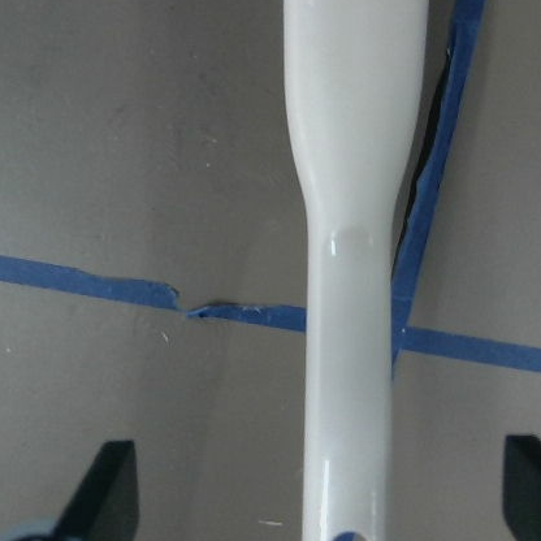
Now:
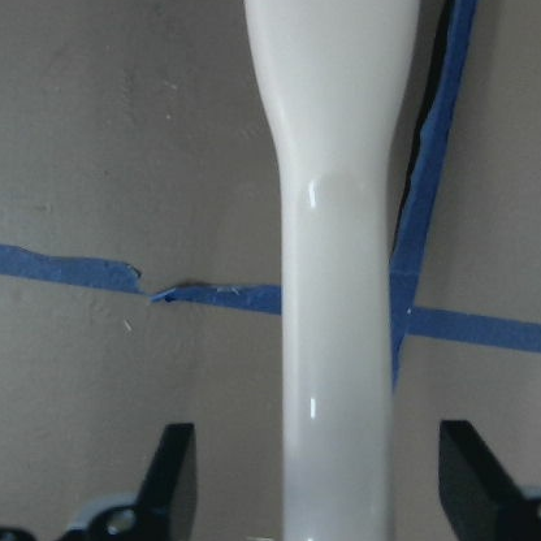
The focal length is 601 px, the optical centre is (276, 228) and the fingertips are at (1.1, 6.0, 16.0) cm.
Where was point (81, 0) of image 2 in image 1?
[140, 68]
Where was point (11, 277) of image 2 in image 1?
[68, 293]
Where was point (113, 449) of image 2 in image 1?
[147, 442]
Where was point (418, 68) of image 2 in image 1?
[416, 131]
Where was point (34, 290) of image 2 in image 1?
[87, 305]
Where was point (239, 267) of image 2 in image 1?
[262, 290]
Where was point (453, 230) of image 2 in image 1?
[441, 264]
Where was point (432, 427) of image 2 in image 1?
[422, 429]
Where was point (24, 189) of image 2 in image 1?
[83, 220]
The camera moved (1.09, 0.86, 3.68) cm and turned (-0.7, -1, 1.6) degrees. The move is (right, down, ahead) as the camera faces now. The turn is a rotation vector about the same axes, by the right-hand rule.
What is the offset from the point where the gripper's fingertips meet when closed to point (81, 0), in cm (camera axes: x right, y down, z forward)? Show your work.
Same point in image 1: (140, 68)
Lens distortion: small
Corrected for the turn = (140, 68) rotated by (0.7, 1, -1.6) degrees = (146, 64)
Disparity in x = 146 - 81 = 65 px
Pixels from centre = 146 - 276 = -130 px
Depth = (focal length * move right - pixels from centre * move ahead) / disparity = (601 * 1.09 - (-130) * 3.68) / 65 = (655.09 - (-478.4)) / 65 = 1133.49 / 65 = 17.4 cm
Right of the camera = (x - centre x) * depth / focal length = (81 - 276) * 17.4 / 601 = -5.6 cm
Down from the camera = (y - centre y) * depth / focal length = (0 - 228) * 17.4 / 601 = -6.6 cm
From the fingertips = (right, down, depth) - fingertips = (-5.6, -6.6, 17.4) - (1.1, 6.0, 16.0) = (-6.7, -12.6, 1.4) cm
Would the fingertips close on that exact spot? no
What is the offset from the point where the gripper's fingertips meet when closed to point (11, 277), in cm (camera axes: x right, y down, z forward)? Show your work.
Same point in image 1: (68, 293)
Lens distortion: small
Corrected for the turn = (68, 293) rotated by (0.7, 1, -1.6) degrees = (82, 291)
Disparity in x = 82 - 11 = 71 px
Pixels from centre = 82 - 276 = -194 px
Depth = (focal length * move right - pixels from centre * move ahead) / disparity = (601 * 1.09 - (-194) * 3.68) / 71 = (655.09 - (-713.92)) / 71 = 1369.01 / 71 = 19.3 cm
Right of the camera = (x - centre x) * depth / focal length = (11 - 276) * 19.3 / 601 = -8.5 cm
Down from the camera = (y - centre y) * depth / focal length = (277 - 228) * 19.3 / 601 = 1.6 cm
From the fingertips = (right, down, depth) - fingertips = (-8.5, 1.6, 19.3) - (1.1, 6.0, 16.0) = (-9.6, -4.4, 3.3) cm
Would the fingertips close on that exact spot? no
